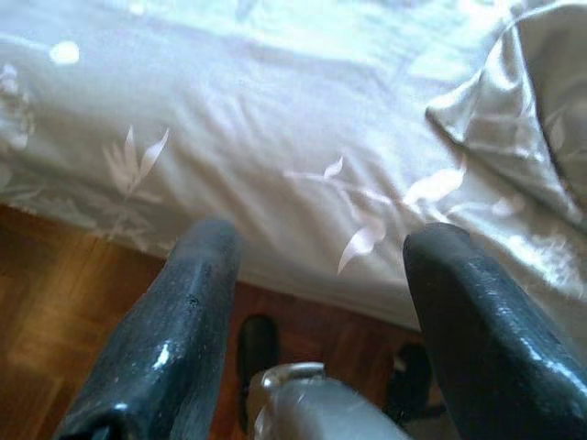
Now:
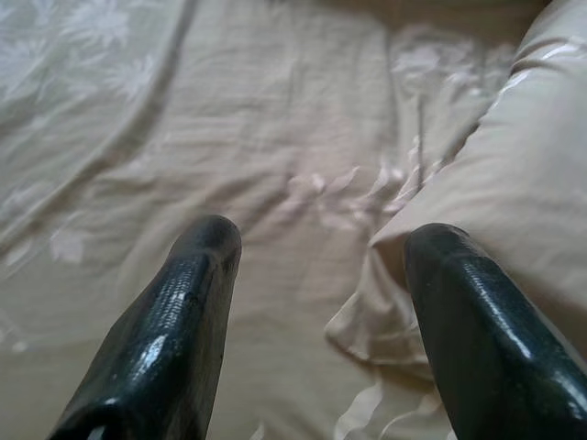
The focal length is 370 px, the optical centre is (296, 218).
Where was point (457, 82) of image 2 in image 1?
out of view
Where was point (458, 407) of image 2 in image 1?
on the gripper
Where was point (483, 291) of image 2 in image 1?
on the gripper
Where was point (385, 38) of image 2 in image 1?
out of view
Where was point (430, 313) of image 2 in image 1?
on the gripper
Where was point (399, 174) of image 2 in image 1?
out of view
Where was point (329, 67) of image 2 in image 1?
out of view
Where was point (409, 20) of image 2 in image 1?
out of view
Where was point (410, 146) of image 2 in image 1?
out of view
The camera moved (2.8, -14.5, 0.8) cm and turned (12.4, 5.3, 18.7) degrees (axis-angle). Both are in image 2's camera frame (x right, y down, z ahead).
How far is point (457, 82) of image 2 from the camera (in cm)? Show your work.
Same point in image 1: out of view, so can't triangulate
Estimated depth ~ 47.2 cm
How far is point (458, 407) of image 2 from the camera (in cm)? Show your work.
Same point in image 1: it moves with the camera, so can't triangulate
Estimated depth ~ 7.5 cm
